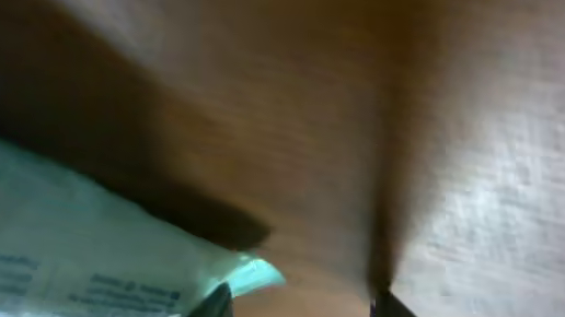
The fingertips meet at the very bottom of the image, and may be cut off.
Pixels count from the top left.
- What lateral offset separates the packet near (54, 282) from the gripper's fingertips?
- Left: 54 mm
